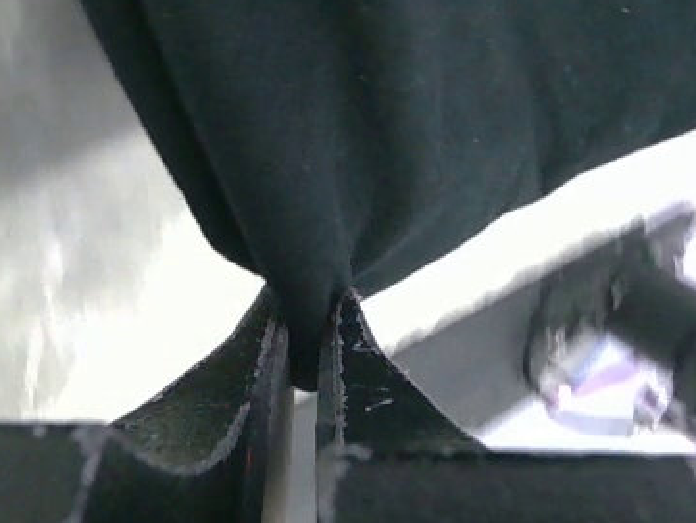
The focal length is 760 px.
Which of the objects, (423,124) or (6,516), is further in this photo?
(423,124)

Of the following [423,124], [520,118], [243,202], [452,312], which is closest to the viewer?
[243,202]

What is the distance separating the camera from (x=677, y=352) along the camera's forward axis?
1.500 feet

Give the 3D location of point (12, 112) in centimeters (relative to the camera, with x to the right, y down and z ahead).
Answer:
(-7.2, -3.2, 15.8)

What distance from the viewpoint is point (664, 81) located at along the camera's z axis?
217 millimetres

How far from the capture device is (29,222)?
0.578 ft

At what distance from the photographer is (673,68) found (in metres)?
0.216

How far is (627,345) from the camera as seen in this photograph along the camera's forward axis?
0.484 metres

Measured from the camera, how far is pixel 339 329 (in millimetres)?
115

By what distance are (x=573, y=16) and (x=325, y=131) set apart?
0.094 m

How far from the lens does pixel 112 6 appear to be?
143mm

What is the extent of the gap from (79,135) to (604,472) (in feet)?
0.530

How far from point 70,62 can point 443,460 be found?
0.497 ft

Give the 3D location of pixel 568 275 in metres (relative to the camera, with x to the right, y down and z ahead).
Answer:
(0.130, 0.008, 0.446)

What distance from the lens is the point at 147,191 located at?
196mm

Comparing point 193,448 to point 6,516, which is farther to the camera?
point 193,448

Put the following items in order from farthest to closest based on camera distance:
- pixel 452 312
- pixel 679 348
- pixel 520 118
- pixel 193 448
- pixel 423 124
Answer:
pixel 679 348 → pixel 452 312 → pixel 520 118 → pixel 423 124 → pixel 193 448

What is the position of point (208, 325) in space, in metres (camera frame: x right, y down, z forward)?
(-0.045, 0.020, 0.244)

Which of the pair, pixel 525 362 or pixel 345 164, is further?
pixel 525 362

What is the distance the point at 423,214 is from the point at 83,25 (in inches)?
3.42

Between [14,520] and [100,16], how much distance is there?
13.1cm

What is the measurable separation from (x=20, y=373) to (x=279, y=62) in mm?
113

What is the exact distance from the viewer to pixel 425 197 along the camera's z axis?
17.5cm
